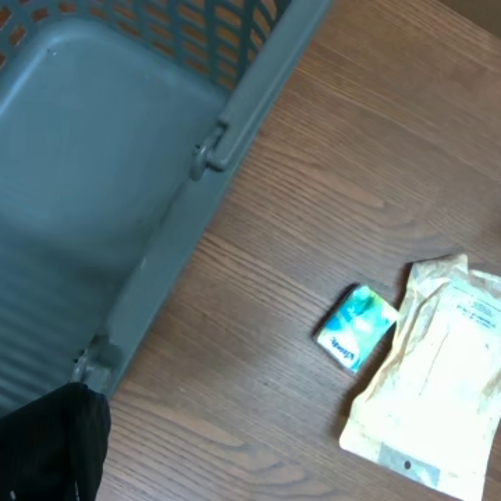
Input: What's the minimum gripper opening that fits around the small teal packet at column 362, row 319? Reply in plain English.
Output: Looks like 50 mm.
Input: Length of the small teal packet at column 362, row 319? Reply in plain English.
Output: It comes to about 73 mm.
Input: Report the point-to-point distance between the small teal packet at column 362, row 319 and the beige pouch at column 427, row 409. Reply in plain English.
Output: About 108 mm apart.
